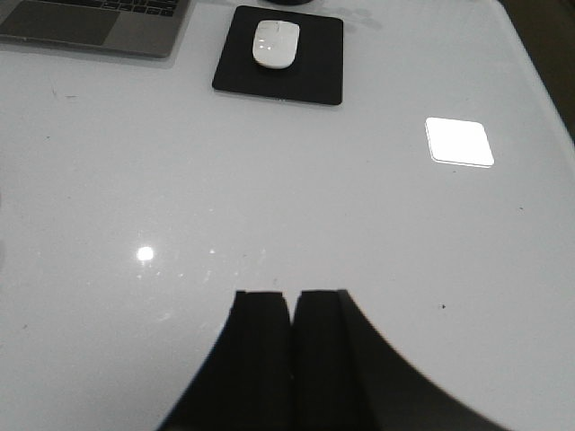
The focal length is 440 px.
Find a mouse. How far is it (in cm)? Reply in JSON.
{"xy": [276, 43], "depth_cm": 58.1}
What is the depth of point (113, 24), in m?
0.595
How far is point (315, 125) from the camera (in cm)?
52.3
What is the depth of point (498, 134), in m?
0.543
